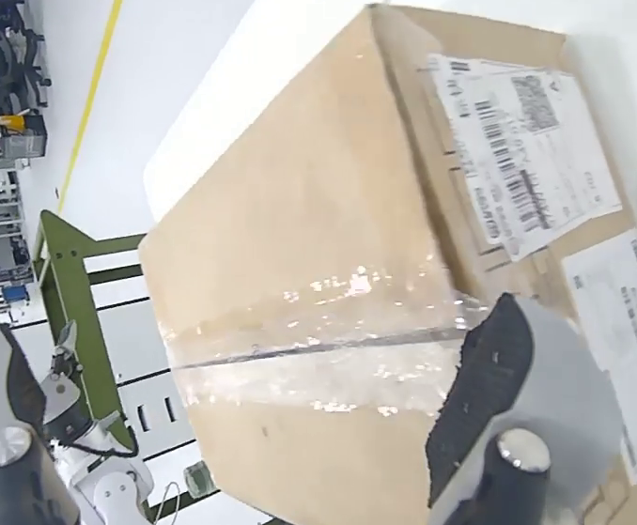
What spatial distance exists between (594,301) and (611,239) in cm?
4.4

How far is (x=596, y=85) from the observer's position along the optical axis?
10.37 inches

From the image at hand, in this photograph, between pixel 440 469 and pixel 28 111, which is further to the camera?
pixel 28 111

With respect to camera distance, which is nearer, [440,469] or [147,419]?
[440,469]

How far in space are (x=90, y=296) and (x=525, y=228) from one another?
2.495 feet

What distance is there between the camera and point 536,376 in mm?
83

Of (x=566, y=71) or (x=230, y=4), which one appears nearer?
(x=566, y=71)

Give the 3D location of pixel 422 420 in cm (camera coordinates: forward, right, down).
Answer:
(18.3, 4.1, 6.5)

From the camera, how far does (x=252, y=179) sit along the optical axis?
9.44 inches

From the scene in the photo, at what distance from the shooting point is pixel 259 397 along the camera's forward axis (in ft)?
0.933

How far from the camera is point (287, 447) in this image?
269 millimetres

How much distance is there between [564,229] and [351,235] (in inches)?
3.71

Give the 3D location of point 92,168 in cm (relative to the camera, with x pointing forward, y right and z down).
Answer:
(334.0, -178.0, -74.0)

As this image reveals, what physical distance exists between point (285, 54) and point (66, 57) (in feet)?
12.211

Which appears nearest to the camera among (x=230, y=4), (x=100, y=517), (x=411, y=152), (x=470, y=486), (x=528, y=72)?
(x=470, y=486)

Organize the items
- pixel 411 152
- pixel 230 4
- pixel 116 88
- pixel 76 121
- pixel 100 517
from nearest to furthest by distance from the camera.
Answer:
pixel 411 152 → pixel 100 517 → pixel 230 4 → pixel 116 88 → pixel 76 121

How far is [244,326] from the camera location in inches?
10.97

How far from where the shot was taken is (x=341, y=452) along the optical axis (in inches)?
8.95

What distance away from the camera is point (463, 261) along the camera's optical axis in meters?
0.161

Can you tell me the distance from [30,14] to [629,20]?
505.7cm

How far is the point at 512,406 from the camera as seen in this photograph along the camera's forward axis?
3.18 inches

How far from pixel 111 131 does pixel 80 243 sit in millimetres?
2397

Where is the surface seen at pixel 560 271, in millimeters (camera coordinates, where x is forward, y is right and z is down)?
(196, 99, 4)
